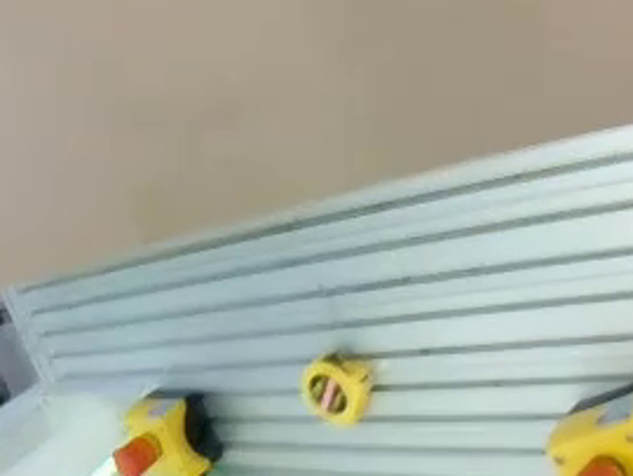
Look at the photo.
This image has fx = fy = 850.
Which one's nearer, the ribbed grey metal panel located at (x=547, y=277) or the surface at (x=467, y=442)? ribbed grey metal panel located at (x=547, y=277)
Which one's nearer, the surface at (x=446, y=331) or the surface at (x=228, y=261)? surface at (x=446, y=331)
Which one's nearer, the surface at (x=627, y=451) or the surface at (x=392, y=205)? surface at (x=627, y=451)
